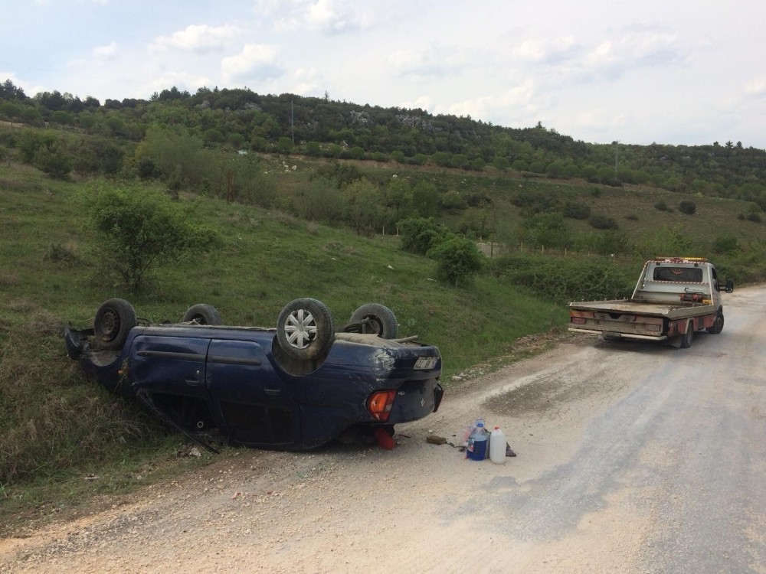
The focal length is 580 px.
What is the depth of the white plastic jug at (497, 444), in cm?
565.2
